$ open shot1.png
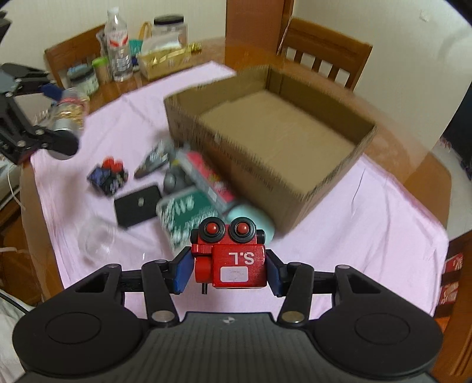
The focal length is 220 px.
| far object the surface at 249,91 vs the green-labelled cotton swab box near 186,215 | The surface at 249,91. |
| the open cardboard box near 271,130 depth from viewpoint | 35.1cm. |
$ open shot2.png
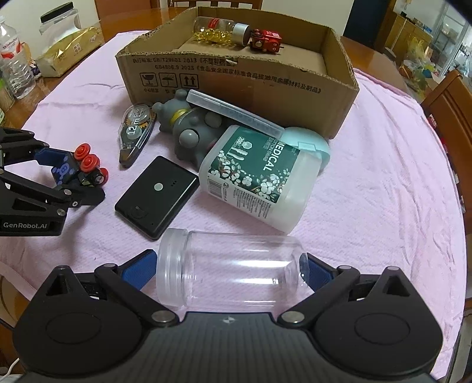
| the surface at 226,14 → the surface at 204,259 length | 41.1cm. |
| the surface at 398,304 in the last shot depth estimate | 5.0cm. |
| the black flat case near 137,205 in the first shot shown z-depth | 27.0cm. |
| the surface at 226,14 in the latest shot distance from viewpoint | 28.9cm. |
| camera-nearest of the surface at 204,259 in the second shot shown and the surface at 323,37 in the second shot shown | The surface at 204,259 in the second shot shown. |
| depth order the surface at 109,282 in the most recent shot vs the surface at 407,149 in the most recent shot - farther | The surface at 407,149 in the most recent shot. |
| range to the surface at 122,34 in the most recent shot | 36.0cm. |
